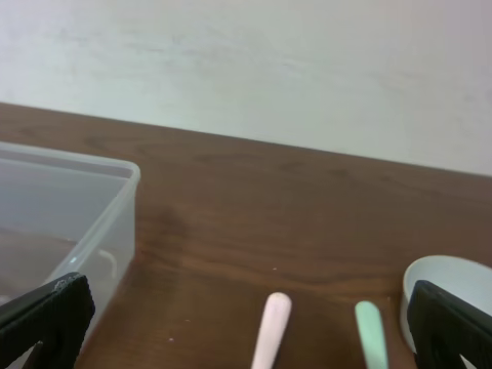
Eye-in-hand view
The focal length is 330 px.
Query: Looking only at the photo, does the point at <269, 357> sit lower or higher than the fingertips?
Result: In the photo, the point at <269, 357> appears lower than the fingertips.
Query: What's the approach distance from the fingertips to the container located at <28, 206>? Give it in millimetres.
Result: Estimated 229 millimetres.
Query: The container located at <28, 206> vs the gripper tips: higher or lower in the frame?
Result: In the frame, the container located at <28, 206> appears higher than the gripper tips.
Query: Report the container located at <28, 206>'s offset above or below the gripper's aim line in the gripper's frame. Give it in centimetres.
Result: Move the gripper 9.4 centimetres down.
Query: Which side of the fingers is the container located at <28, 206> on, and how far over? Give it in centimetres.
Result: My estimate is 22.7 centimetres to the left.
